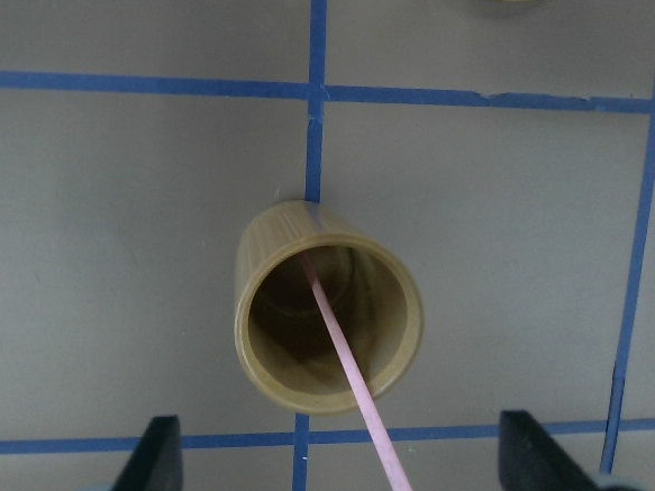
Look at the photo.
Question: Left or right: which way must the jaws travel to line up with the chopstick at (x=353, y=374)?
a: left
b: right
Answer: b

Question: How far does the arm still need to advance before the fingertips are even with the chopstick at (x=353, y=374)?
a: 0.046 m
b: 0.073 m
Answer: b

